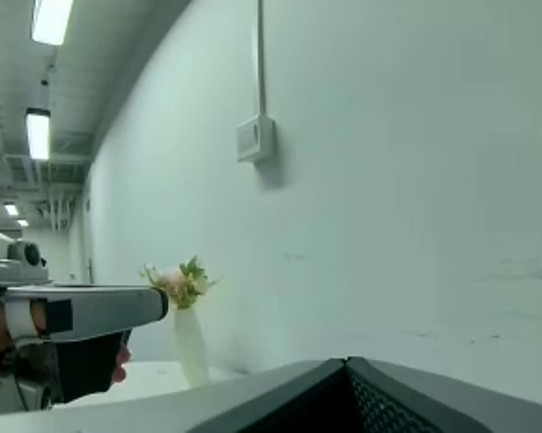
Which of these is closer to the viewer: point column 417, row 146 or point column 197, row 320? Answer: point column 417, row 146
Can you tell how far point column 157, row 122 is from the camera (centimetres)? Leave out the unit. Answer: 126.3
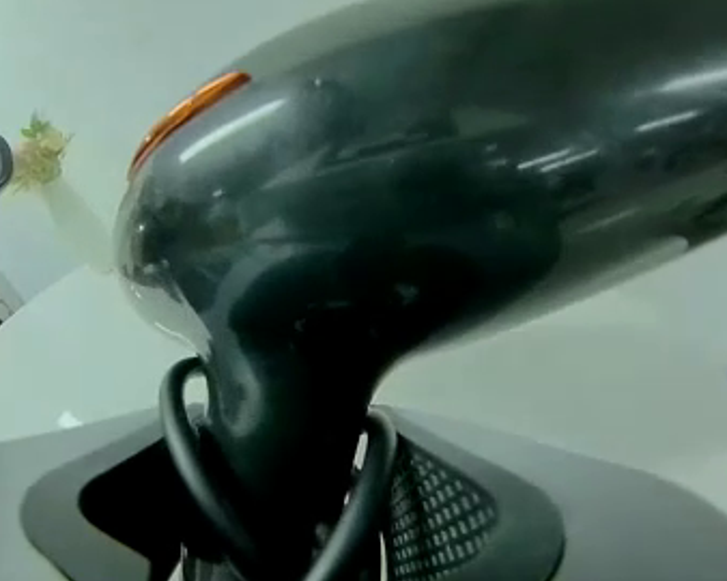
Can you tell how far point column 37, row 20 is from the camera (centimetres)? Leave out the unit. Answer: 28.1
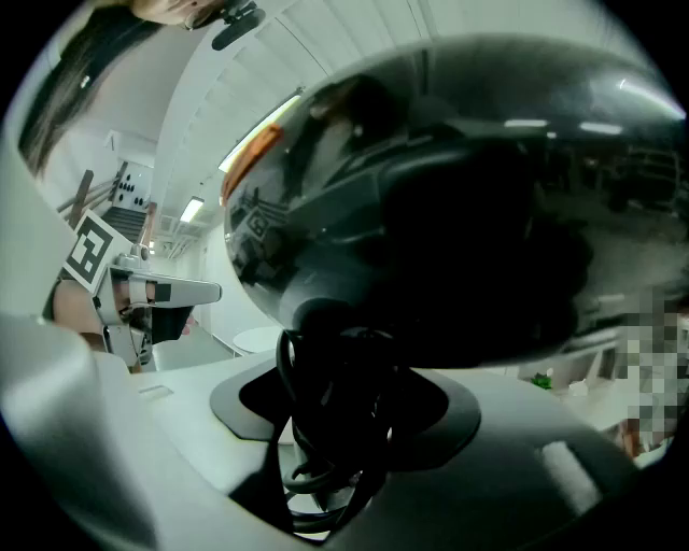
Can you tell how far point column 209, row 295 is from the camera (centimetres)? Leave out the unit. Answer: 15.0
